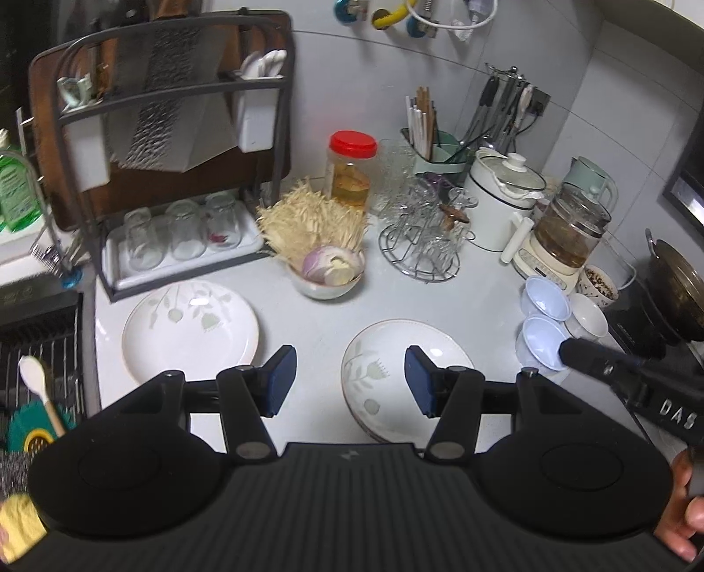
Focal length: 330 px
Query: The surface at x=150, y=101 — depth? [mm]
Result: From where the picture was taken, the surface at x=150, y=101 is about 272 millimeters away.
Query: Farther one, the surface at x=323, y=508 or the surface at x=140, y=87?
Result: Out of the surface at x=323, y=508 and the surface at x=140, y=87, the one further from the camera is the surface at x=140, y=87.
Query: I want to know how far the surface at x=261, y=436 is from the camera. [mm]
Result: The range from the camera to the surface at x=261, y=436 is 66 millimeters.
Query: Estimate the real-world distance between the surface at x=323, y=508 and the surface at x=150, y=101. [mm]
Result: Straight-line distance, the surface at x=323, y=508 to the surface at x=150, y=101: 386 millimeters.
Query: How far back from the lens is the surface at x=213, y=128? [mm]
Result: By my estimate, the surface at x=213, y=128 is 363 millimeters from the camera.
